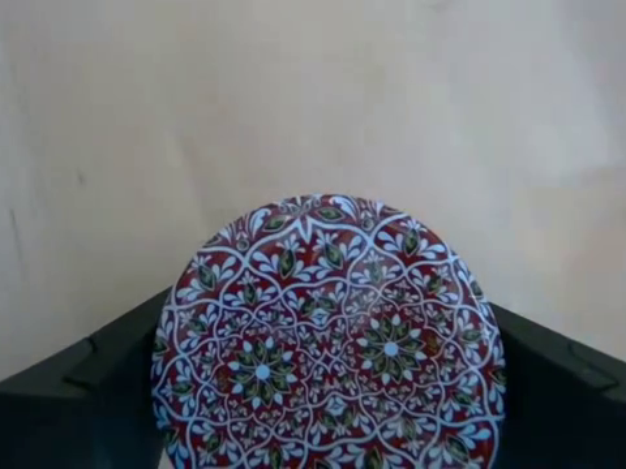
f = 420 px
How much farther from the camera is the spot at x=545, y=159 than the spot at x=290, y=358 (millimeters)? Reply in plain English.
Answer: The spot at x=545, y=159 is more remote from the camera than the spot at x=290, y=358 by 75 mm.
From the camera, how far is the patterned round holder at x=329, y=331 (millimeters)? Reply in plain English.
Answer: The distance between the lens and the patterned round holder at x=329, y=331 is 72 mm.
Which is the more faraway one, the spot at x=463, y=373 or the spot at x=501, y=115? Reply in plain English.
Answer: Looking at the spot at x=463, y=373 and the spot at x=501, y=115, the one further back is the spot at x=501, y=115.
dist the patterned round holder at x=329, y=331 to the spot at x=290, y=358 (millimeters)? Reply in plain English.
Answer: The estimated distance from the spot at x=290, y=358 to the patterned round holder at x=329, y=331 is 8 mm.
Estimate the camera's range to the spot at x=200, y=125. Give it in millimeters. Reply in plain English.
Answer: Looking through the camera, the spot at x=200, y=125 is about 134 mm away.
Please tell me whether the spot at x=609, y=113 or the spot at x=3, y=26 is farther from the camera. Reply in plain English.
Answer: Looking at the spot at x=609, y=113 and the spot at x=3, y=26, the one further back is the spot at x=609, y=113.
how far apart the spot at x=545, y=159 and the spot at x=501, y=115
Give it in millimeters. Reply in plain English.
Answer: Taking depth into account, the spot at x=545, y=159 and the spot at x=501, y=115 are 21 mm apart.
